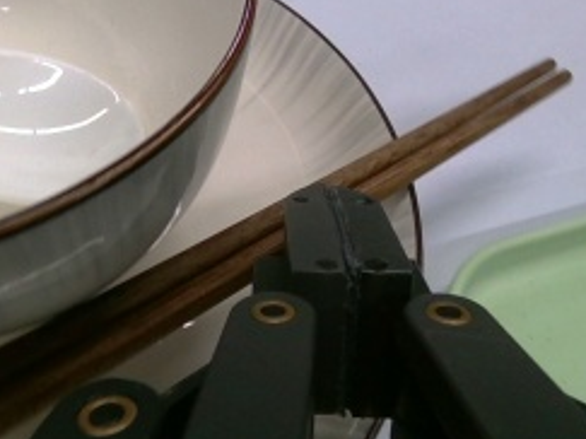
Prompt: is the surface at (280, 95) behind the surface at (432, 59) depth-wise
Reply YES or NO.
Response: NO

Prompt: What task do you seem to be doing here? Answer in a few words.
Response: Handling chopsticks beside a bowl

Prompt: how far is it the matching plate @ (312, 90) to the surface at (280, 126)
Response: Roughly 0.014 meters in a straight line.

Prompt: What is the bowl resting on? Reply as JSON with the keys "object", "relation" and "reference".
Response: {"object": "bowl", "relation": "on", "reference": "plate"}

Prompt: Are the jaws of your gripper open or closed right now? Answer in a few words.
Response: Closed

